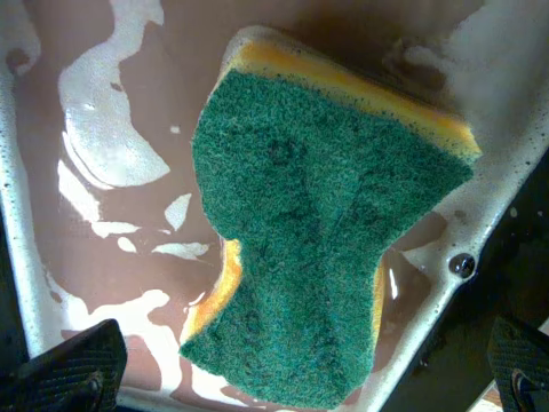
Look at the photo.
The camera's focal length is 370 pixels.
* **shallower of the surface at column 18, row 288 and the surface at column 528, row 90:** surface at column 528, row 90
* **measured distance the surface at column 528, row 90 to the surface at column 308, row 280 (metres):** 0.08
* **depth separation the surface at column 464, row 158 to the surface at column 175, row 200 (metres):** 0.06
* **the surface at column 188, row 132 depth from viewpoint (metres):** 0.12
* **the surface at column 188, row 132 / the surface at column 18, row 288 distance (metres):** 0.11
